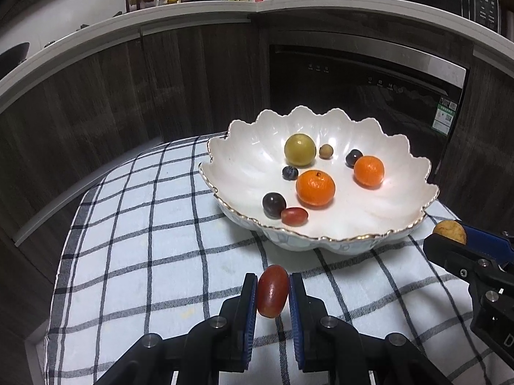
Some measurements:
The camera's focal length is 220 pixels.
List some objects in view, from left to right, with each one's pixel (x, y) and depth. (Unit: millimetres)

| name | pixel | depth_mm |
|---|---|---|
| white scalloped bowl | [246, 165] | 314 |
| dark purple grape | [273, 203] | 247 |
| dark purple grape | [288, 173] | 302 |
| green round fruit | [300, 150] | 309 |
| dark purple grape | [351, 158] | 318 |
| black built-in oven | [416, 94] | 375 |

